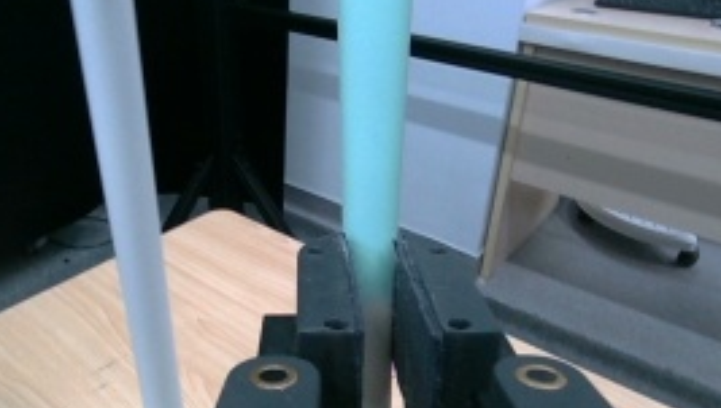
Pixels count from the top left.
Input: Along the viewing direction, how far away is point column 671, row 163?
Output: The z-distance from the camera to point column 671, row 163 is 132.6 cm.
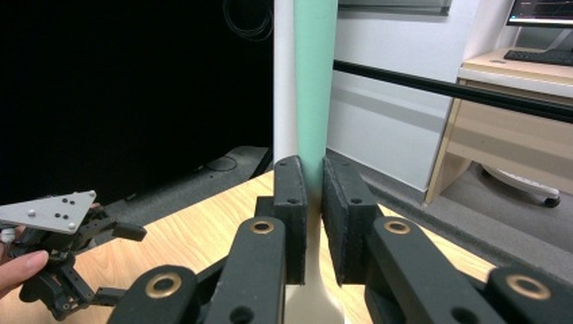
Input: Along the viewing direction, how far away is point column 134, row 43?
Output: The z-distance from the camera to point column 134, row 43 is 122.7 cm.
